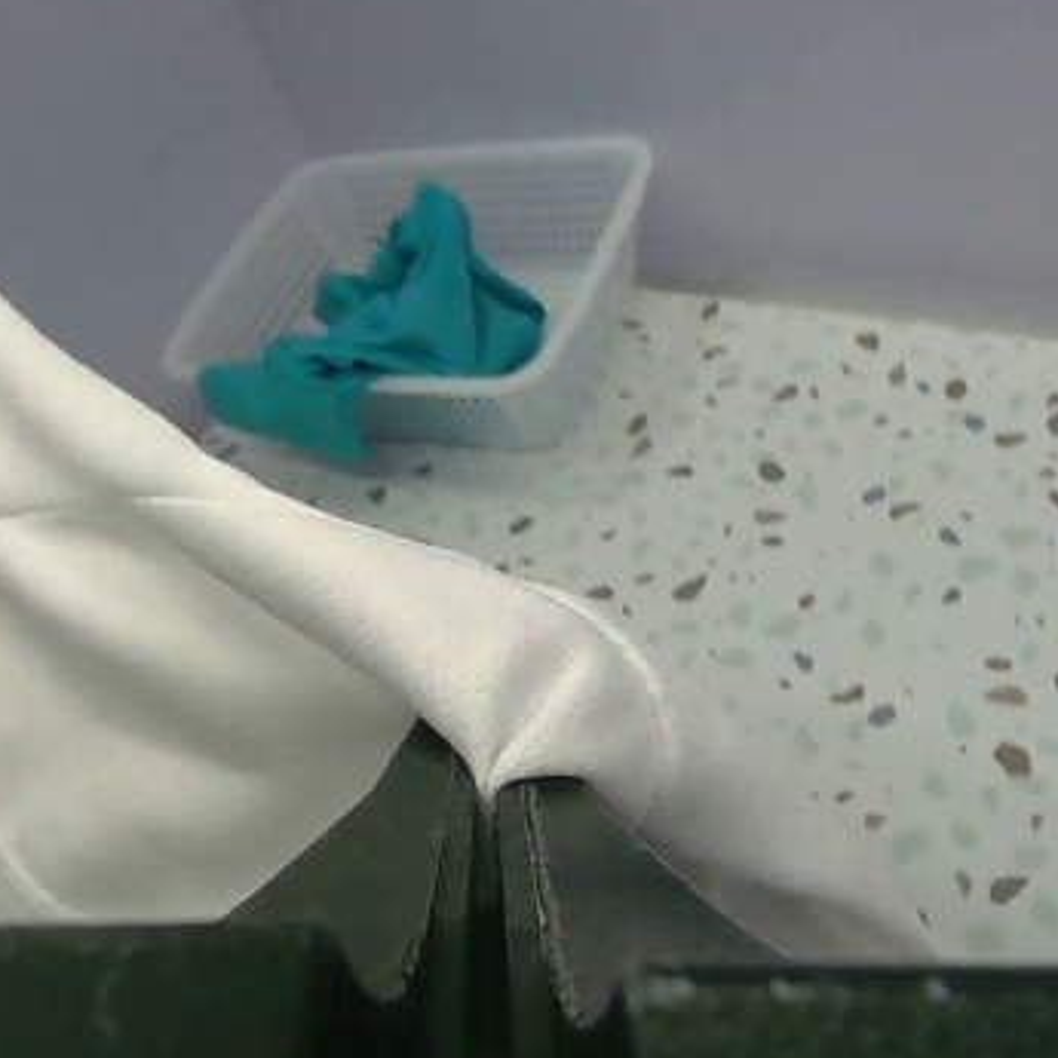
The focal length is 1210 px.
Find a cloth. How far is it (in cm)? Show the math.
Pixel: (430, 314)
Endpoints: (281, 440), (482, 265)
Size in the image = √((482 − 281)² + (440 − 265)²) = 267 px
Physical size ≈ 19.0 cm
Distance = focal length × physical size / size in the image = 1210 × 19.0 / 267 = 86.1 cm
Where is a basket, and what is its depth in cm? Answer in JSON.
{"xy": [553, 207], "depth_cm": 95.3}
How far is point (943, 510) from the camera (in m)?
0.727
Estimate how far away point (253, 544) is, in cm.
16.8
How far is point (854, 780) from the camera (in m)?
0.645
